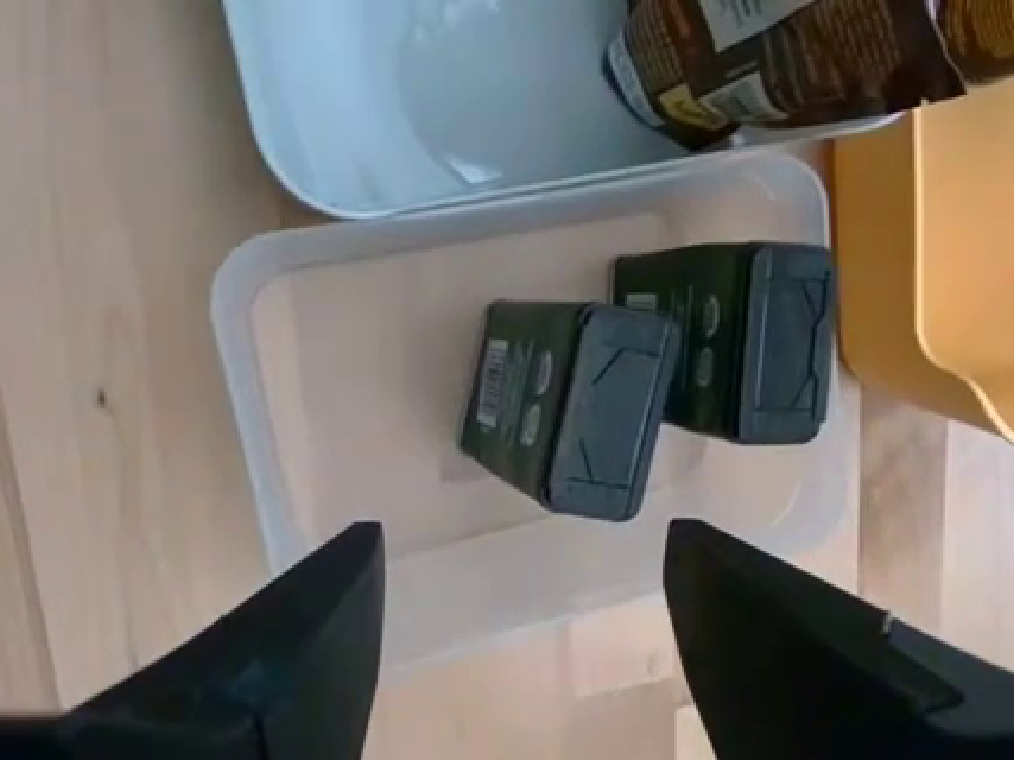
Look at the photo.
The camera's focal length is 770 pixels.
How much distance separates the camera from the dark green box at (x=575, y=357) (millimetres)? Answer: It's roughly 206 millimetres from the lens.
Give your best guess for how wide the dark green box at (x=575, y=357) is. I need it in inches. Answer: Best guess: 2.2 inches.
